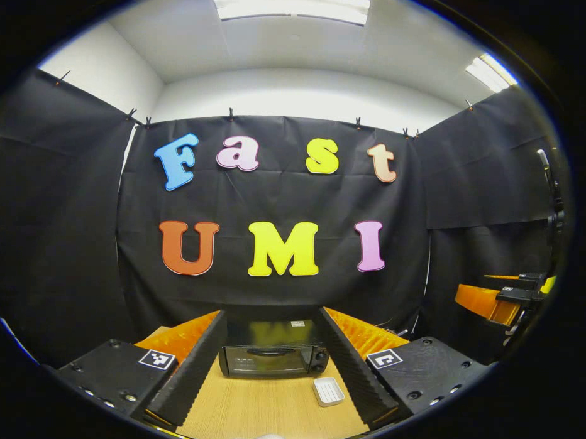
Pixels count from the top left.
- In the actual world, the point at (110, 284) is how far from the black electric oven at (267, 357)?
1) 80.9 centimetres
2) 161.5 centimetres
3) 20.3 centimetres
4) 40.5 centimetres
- 1)
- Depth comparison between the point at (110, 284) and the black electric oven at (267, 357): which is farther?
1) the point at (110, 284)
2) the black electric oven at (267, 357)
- 1)
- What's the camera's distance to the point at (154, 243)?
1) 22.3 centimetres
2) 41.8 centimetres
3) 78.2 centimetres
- 3)
